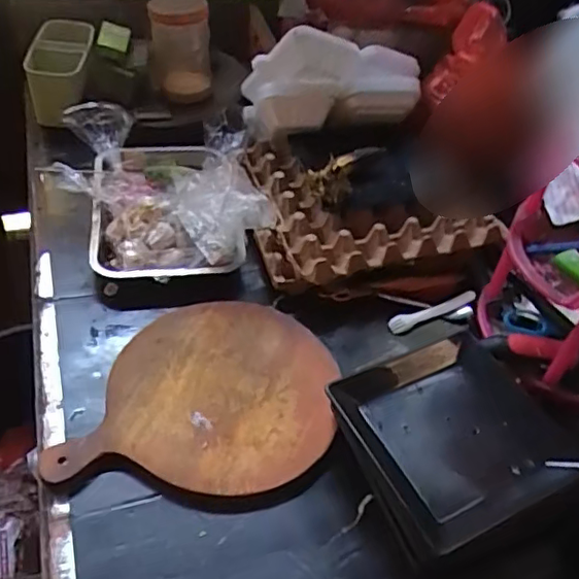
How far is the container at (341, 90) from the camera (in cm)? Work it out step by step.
Edge pixels: (240, 89), (419, 64)
Actual span ≈ 27.9 cm
Span in the image = √((419 − 240)² + (89 − 64)²) = 181 px
Focal length ≈ 600 px
Distance from the camera = focal length × actual span ÷ span in the image = 600 × 27.9 ÷ 181 = 92.5 cm
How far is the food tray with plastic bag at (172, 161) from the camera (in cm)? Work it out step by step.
Edge pixels: (88, 244), (246, 244)
Actual span ≈ 21.8 cm
Span in the image = 246 − 88 = 158 px
Distance from the camera = focal length × actual span ÷ span in the image = 600 × 21.8 ÷ 158 = 82.8 cm
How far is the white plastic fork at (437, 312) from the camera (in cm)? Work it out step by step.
Edge pixels: (388, 328), (475, 297)
Actual span ≈ 12.3 cm
Span in the image = √((475 − 388)² + (328 − 297)²) = 92 px
Distance from the camera = focal length × actual span ÷ span in the image = 600 × 12.3 ÷ 92 = 80.2 cm
